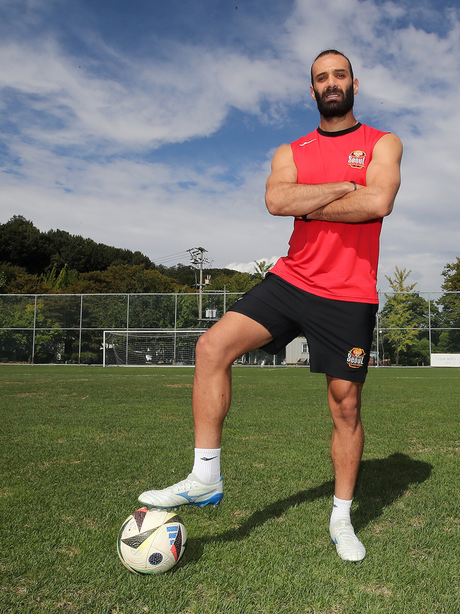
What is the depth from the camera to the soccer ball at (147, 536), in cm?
205.1
